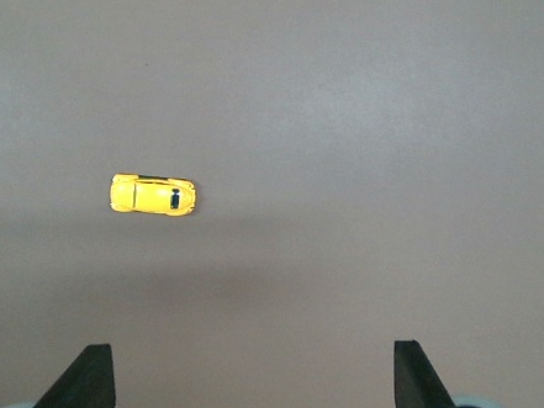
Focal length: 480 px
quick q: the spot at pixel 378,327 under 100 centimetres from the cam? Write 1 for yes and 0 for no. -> 1
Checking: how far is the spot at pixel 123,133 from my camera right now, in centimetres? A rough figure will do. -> 61 centimetres
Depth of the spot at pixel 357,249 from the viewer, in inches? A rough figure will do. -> 24 inches
